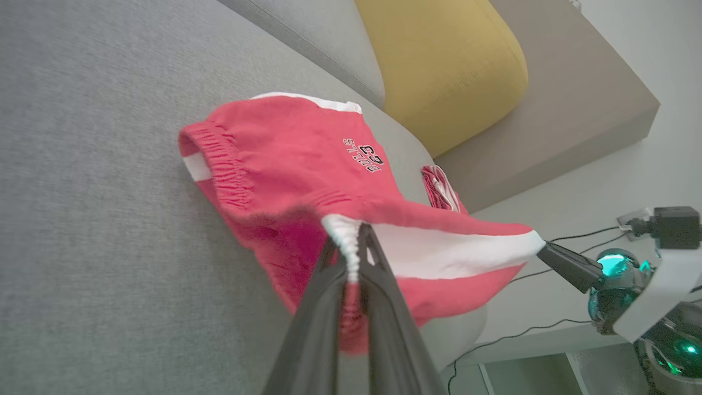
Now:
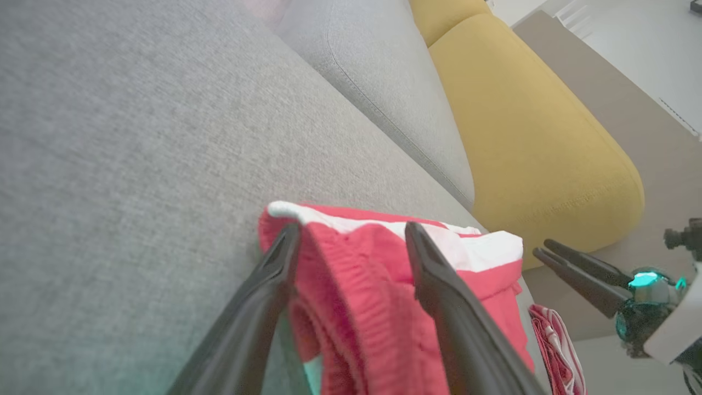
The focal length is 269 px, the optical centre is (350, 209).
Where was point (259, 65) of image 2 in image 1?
out of view
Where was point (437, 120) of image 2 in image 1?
[333, 17]
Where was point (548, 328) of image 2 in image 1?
[434, 179]
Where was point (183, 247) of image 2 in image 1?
[79, 93]
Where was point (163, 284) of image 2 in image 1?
[72, 111]
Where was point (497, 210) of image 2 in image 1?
[406, 101]
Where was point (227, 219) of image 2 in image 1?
[106, 80]
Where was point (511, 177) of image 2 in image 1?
[415, 67]
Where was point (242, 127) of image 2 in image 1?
[103, 23]
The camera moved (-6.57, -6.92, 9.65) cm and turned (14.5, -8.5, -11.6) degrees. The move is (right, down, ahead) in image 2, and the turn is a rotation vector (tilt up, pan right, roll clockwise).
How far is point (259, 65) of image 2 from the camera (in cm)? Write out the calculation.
Same point in image 1: out of view, so can't triangulate
Depth ≈ 18.1 cm
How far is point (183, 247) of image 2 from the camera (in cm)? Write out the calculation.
Same point in image 1: (79, 93)
Lens distortion: too large to triangulate
Depth ≈ 9.4 cm
